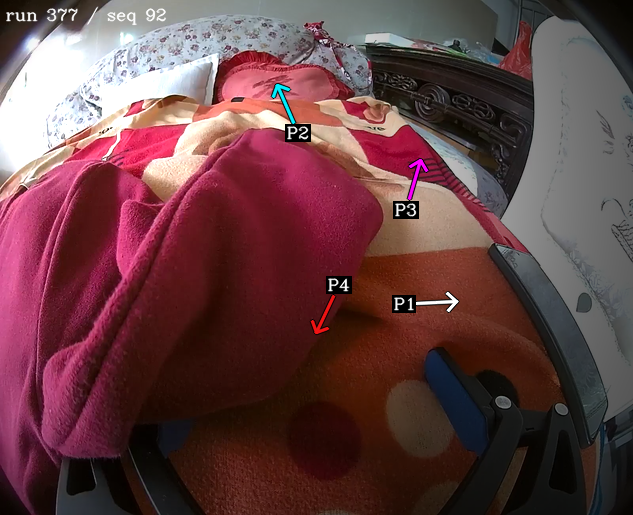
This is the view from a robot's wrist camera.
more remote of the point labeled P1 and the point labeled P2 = the point labeled P2
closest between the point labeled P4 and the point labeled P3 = the point labeled P4
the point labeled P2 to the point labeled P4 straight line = 72 centimeters
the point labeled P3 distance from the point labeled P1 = 26 centimeters
